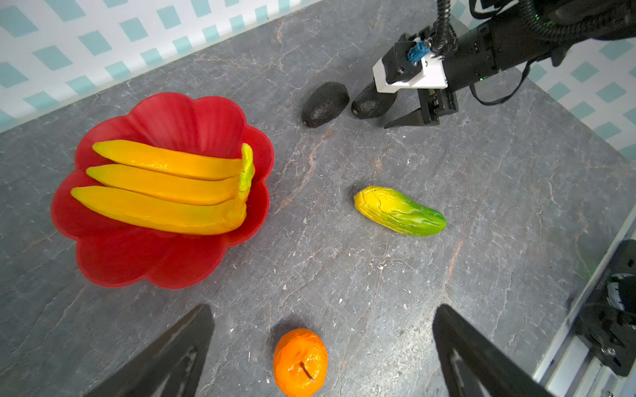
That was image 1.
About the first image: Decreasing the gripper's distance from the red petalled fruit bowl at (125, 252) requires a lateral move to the left.
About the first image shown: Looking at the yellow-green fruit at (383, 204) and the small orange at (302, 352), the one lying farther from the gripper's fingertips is the yellow-green fruit.
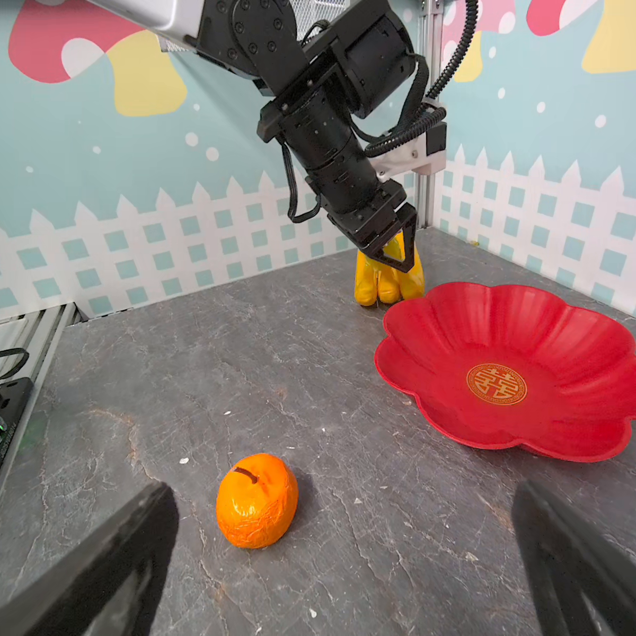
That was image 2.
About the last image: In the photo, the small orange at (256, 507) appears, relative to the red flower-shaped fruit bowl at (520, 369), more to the left.
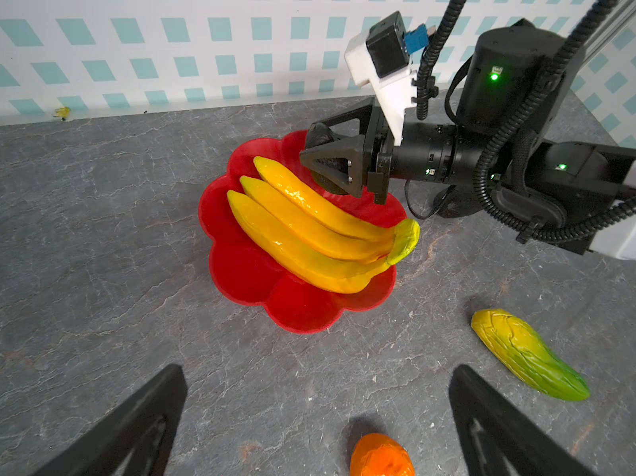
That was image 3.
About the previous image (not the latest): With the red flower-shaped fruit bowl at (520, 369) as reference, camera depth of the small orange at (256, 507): closer.
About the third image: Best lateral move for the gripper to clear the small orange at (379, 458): left.
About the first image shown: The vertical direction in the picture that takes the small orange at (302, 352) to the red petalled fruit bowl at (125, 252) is up.
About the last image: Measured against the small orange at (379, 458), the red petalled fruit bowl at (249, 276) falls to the left in the image.
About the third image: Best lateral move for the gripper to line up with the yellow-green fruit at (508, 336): right.
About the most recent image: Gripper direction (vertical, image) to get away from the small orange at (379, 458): up.
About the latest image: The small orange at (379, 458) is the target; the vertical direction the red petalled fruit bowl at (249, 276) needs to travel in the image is down.
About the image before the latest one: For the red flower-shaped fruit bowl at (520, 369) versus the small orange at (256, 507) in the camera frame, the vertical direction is up.
